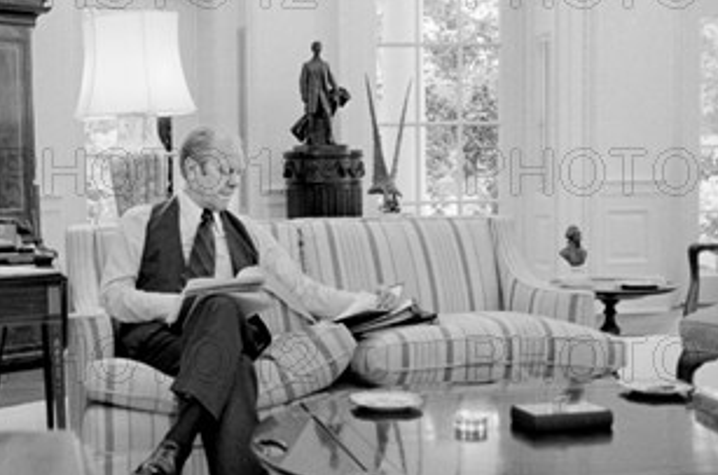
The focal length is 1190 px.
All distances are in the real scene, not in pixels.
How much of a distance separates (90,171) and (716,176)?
4030 mm

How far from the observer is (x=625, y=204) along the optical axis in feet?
24.6

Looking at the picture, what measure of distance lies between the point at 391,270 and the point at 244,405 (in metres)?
1.30

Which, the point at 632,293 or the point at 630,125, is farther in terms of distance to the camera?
the point at 630,125

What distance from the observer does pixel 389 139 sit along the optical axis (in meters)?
7.36

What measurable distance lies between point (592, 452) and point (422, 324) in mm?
1439

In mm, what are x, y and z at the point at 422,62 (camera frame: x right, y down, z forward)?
(388, -1092, 7467)

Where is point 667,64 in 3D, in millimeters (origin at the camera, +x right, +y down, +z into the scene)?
(1861, -1052, 7455)

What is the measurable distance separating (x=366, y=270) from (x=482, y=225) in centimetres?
55

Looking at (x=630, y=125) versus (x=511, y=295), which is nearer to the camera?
(x=511, y=295)

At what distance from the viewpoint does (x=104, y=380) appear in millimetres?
3141

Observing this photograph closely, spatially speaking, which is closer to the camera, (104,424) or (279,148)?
(104,424)

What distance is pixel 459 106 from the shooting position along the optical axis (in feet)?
24.9

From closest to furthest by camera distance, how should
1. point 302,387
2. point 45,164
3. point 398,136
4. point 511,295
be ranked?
point 302,387 < point 511,295 < point 45,164 < point 398,136

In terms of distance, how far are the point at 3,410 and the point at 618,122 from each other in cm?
431

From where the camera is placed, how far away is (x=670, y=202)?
24.9ft

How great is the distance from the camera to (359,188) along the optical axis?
6.22m

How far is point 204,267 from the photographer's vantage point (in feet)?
11.5

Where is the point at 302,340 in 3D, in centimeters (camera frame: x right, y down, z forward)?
(-17, 31, 354)

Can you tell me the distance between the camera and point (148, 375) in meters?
3.16

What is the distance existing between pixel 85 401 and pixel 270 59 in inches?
142

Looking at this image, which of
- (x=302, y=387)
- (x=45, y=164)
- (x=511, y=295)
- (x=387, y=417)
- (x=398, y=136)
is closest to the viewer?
(x=387, y=417)

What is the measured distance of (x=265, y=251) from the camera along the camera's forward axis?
370 centimetres
